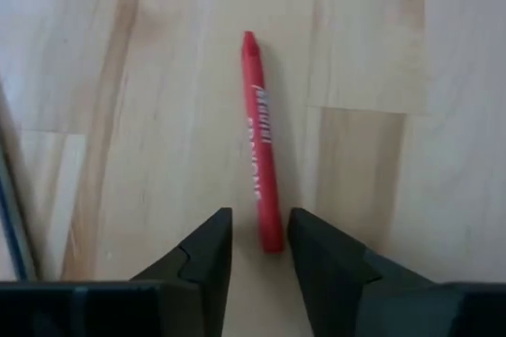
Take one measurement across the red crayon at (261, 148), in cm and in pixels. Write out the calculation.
True span ≈ 8.6 cm
Edge pixels: (248, 31), (273, 253)
Span in the image = √((273 - 248)² + (253 - 31)²) = 223 px
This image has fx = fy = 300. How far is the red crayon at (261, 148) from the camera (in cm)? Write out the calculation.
Distance from the camera = focal length · true span / span in the image = 300 · 8.6 / 223 = 11.6 cm
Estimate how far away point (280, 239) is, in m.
0.107
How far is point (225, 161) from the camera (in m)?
0.118
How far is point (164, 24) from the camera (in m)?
0.130
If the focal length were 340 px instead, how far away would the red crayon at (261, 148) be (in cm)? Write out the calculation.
Distance from the camera = focal length · true span / span in the image = 340 · 8.6 / 223 = 13.1 cm
